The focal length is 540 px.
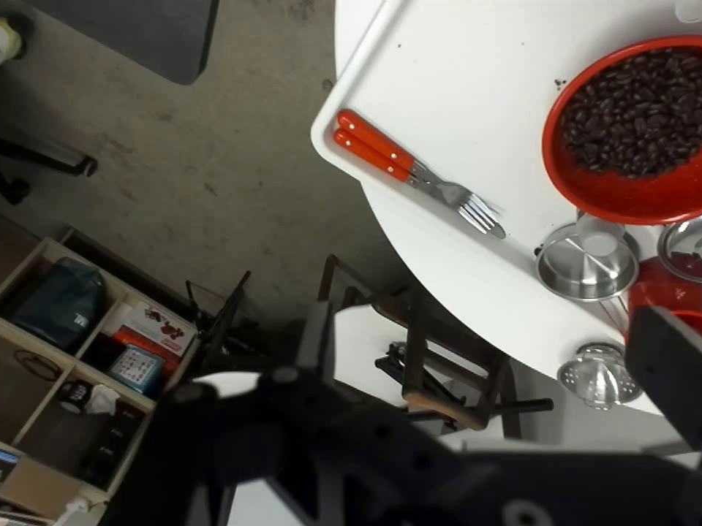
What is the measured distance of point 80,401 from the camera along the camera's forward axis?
7.532 feet

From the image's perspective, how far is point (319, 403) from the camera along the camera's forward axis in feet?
0.346

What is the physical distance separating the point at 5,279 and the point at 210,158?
1.140 meters

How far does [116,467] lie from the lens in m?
2.315

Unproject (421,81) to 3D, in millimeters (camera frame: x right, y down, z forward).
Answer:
(64, -166, 486)

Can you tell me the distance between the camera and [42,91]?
5.855 feet

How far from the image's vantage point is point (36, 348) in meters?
2.170

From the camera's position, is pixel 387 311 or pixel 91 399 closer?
pixel 387 311

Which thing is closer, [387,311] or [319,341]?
[319,341]

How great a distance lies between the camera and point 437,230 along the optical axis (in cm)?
62.0

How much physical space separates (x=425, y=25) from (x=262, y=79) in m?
1.142

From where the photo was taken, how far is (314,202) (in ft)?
5.912

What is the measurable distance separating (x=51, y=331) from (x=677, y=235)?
2.366m

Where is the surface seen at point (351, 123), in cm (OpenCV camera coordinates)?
(0.1, -13.7, 52.8)

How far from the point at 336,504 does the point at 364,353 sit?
136.1 cm

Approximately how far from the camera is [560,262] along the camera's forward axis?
591 mm

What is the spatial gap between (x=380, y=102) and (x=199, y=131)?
52.56 inches

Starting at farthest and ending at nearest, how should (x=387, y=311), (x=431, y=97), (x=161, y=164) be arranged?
1. (x=161, y=164)
2. (x=387, y=311)
3. (x=431, y=97)

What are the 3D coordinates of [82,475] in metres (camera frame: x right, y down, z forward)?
(-1.092, 0.867, 2.245)

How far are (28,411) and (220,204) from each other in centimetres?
118.9

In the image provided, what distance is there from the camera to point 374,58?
479 millimetres

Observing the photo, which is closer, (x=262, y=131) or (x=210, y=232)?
(x=262, y=131)

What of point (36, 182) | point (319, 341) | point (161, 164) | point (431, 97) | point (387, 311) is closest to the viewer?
point (319, 341)
